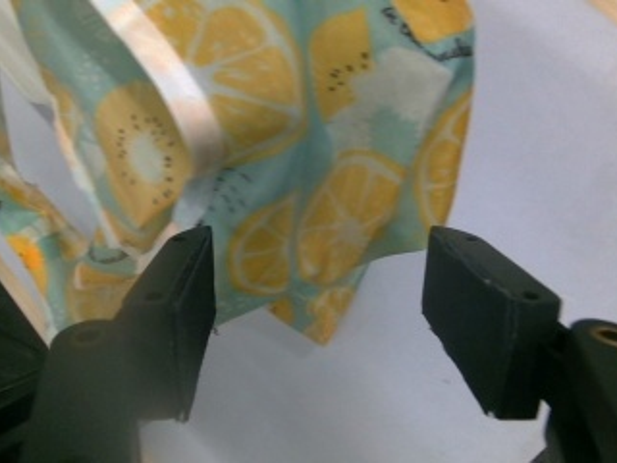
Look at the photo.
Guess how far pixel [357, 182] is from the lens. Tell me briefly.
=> It's about 121 mm away.
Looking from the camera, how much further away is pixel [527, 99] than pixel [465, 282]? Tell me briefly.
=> 260 mm behind.
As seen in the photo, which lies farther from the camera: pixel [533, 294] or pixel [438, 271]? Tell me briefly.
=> The farther one is pixel [438, 271].
